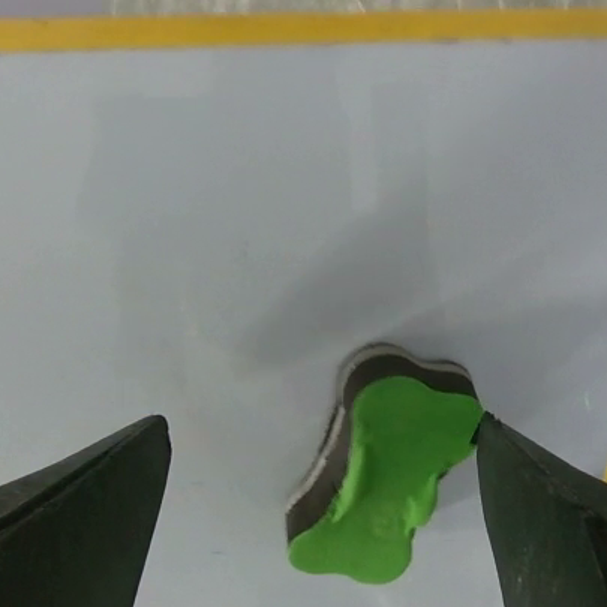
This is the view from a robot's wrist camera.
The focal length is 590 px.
<question>Are your fingers closer to the green eraser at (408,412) or the board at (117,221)?</question>
<answer>The green eraser</answer>
